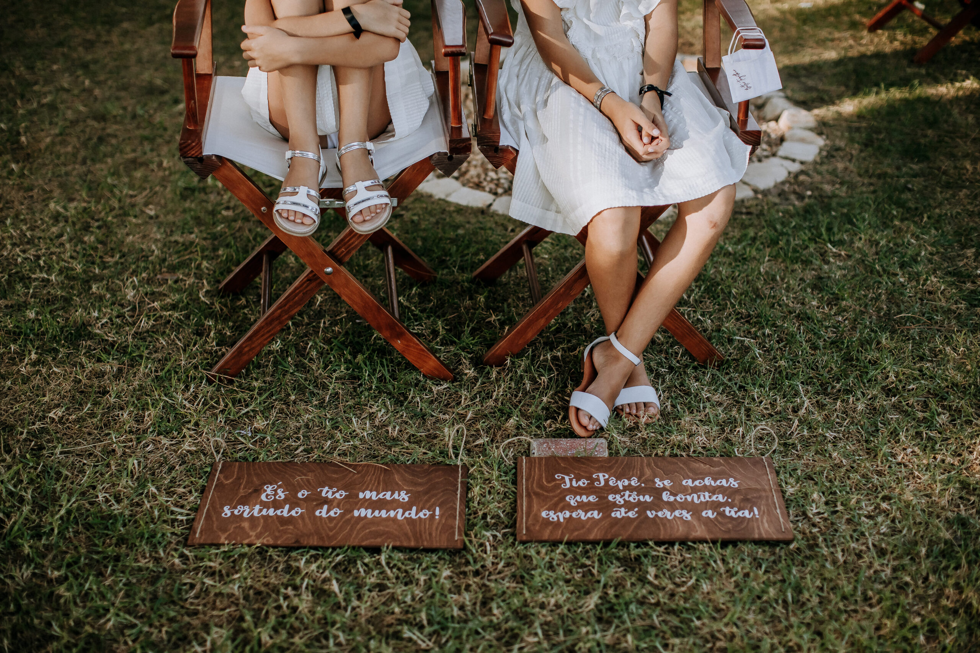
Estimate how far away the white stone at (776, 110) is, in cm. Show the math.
Edge pixels: (760, 118), (787, 98)
True span ≈ 19.3 cm
Span in pixels = sqrt((787 - 760)^2 + (118 - 98)^2) = 34 px
Focal length ≈ 670 px
Distance = focal length * true span / span in pixels = 670 * 19.3 / 34 = 380.3 cm
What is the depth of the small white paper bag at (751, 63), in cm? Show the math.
Edge pixels: (737, 28), (758, 96)
True span ≈ 21.3 cm
Span in pixels = sqrt((758 - 737)^2 + (96 - 28)^2) = 71 px
Distance = focal length * true span / span in pixels = 670 * 21.3 / 71 = 201.0 cm
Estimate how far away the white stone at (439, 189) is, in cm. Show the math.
Edge pixels: (417, 187), (462, 187)
True span ≈ 22.1 cm
Span in pixels = 462 - 417 = 45 px
Distance = focal length * true span / span in pixels = 670 * 22.1 / 45 = 329.0 cm
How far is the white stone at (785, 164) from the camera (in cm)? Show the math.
Edge pixels: (768, 160), (800, 168)
True span ≈ 17.2 cm
Span in pixels = sqrt((800 - 768)^2 + (168 - 160)^2) = 33 px
Distance = focal length * true span / span in pixels = 670 * 17.2 / 33 = 349.2 cm
